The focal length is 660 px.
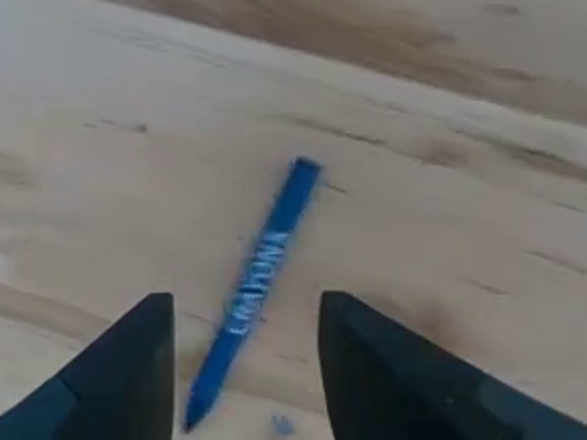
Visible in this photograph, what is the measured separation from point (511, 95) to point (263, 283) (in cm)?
7.9

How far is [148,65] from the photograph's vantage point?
17.4 centimetres

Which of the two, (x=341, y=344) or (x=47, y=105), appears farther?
(x=47, y=105)

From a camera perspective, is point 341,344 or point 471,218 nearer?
point 341,344

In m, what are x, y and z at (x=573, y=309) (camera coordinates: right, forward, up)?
(0.072, 0.183, -0.023)

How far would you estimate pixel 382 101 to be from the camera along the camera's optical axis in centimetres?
17.4

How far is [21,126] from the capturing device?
17.8cm

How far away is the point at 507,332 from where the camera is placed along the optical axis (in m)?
0.185

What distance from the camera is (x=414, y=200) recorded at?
179 mm

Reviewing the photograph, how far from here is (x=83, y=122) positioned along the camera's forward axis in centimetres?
17.7

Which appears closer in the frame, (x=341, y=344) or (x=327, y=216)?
(x=341, y=344)

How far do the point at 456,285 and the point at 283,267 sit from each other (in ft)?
0.151

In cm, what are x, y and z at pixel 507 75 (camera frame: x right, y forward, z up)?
(5.2, 17.1, 3.6)

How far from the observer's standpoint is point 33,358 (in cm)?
19.4

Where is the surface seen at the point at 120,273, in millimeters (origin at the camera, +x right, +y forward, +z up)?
(-51, 186, -16)

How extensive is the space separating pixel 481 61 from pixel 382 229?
49mm

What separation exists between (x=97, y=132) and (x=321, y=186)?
0.064m

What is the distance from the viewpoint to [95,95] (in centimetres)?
17.6

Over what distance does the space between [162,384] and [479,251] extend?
118mm

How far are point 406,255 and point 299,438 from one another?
6.3 cm

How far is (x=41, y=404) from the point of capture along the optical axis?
0.065 meters
